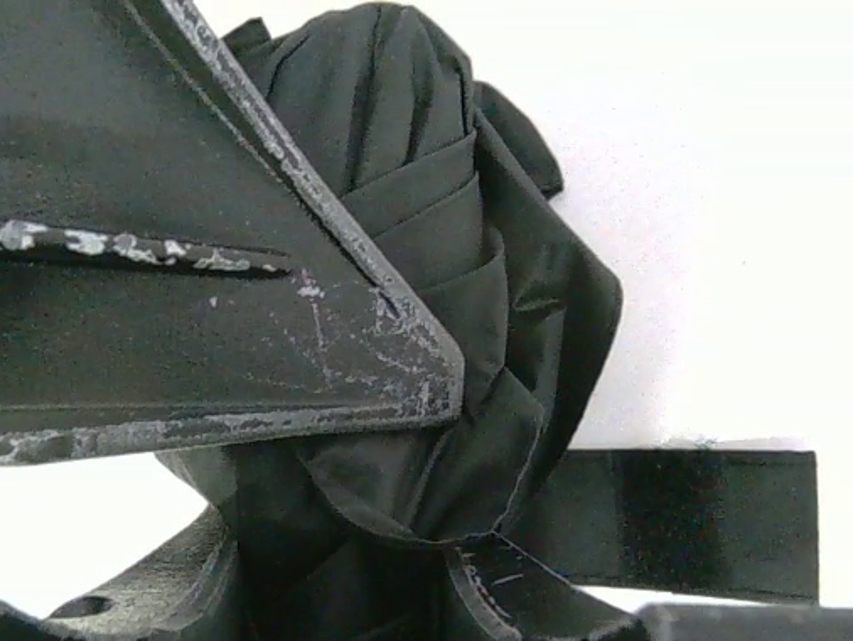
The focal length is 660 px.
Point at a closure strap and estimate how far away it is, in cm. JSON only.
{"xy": [678, 525], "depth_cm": 13.5}
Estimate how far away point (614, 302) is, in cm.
11.9
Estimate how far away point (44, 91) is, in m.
0.072
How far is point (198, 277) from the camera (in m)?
0.083
